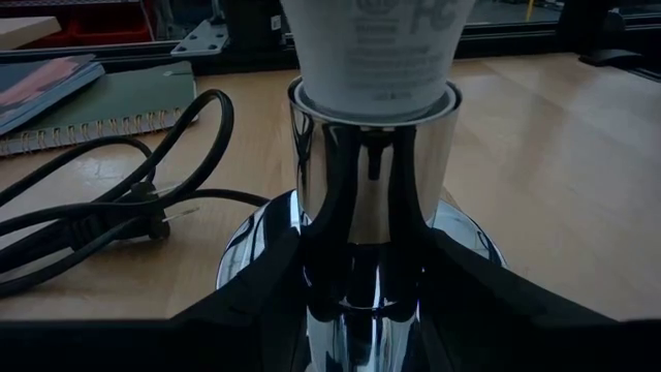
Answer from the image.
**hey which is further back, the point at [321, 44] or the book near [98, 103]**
book near [98, 103]

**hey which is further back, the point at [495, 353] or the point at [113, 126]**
point at [113, 126]

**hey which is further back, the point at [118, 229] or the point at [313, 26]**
point at [118, 229]

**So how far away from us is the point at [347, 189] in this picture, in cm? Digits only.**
7.9

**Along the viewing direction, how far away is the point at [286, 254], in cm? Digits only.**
8.6

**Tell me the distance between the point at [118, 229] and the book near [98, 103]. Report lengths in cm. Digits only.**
20.8

